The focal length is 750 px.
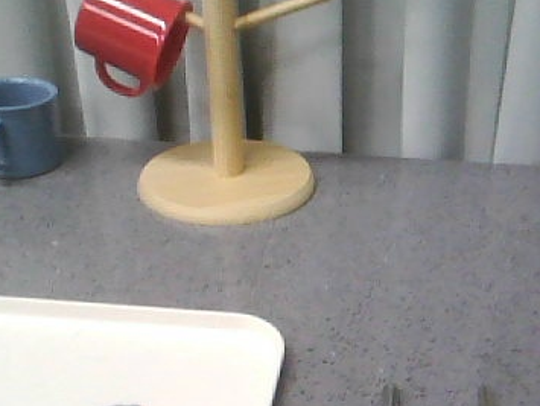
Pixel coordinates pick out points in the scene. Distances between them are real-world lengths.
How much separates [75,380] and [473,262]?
0.938ft

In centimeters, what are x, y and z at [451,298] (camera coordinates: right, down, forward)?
(12.3, 6.5, 49.9)

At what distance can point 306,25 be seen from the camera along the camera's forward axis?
667mm

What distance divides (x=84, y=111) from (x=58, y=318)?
1.023ft

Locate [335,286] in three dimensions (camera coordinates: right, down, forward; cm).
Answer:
(4.5, 5.8, 51.5)

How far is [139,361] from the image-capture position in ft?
1.471

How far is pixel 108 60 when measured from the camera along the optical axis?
605mm

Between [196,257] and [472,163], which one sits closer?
[196,257]

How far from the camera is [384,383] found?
42.6cm

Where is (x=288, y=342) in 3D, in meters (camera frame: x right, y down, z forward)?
(0.011, 0.087, 0.462)

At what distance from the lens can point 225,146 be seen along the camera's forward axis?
63.8 cm

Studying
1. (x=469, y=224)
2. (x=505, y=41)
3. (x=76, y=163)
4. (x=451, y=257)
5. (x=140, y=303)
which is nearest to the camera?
(x=140, y=303)

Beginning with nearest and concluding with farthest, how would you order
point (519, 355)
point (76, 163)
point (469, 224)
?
point (519, 355) → point (469, 224) → point (76, 163)

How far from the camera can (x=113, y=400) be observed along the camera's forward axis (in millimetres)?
419

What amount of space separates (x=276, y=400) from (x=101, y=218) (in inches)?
9.95

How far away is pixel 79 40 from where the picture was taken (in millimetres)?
602

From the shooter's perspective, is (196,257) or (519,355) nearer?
(519,355)

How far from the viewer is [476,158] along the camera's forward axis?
708 millimetres

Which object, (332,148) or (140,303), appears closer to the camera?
(140,303)

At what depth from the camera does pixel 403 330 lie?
1.542 feet

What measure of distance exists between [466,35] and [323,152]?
0.553ft

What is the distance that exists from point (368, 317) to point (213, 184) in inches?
8.08

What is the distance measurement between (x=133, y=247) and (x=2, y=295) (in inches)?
3.78
